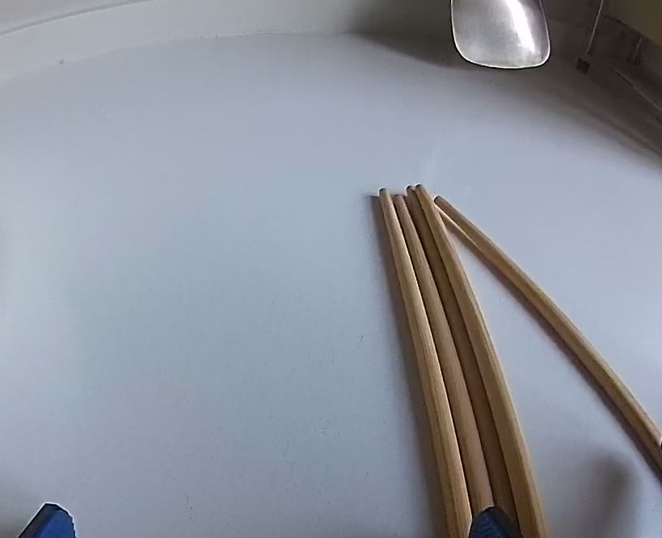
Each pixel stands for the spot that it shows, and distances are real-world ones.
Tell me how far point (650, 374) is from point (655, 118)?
1.003 feet

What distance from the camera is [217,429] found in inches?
5.22

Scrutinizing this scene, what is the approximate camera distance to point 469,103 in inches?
12.28

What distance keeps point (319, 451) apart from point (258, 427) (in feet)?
0.06

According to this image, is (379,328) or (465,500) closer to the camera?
(465,500)

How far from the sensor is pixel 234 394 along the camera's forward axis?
14.2 cm

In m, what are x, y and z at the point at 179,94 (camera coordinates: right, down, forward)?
(-0.089, -0.111, 0.284)

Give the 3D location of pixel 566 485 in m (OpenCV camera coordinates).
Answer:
(0.075, 0.062, 0.130)

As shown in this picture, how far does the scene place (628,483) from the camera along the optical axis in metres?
0.13

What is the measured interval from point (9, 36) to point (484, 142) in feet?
1.17

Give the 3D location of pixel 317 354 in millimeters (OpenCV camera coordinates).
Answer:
(-4, 27, 155)

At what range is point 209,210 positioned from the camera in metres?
0.20

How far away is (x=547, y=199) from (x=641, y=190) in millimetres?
95

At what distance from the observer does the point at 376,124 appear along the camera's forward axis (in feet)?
0.89

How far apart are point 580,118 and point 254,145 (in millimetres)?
251

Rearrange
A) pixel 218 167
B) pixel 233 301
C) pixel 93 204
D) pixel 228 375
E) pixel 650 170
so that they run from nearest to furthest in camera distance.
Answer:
pixel 228 375, pixel 233 301, pixel 93 204, pixel 218 167, pixel 650 170

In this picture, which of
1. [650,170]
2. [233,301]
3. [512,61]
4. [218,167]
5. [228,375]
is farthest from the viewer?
[512,61]

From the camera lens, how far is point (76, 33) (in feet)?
1.08

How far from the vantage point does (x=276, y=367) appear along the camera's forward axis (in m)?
0.15

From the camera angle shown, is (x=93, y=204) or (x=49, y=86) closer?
(x=93, y=204)

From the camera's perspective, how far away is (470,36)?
0.34 meters

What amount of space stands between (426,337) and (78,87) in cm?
28.6

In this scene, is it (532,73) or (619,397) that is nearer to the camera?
(619,397)
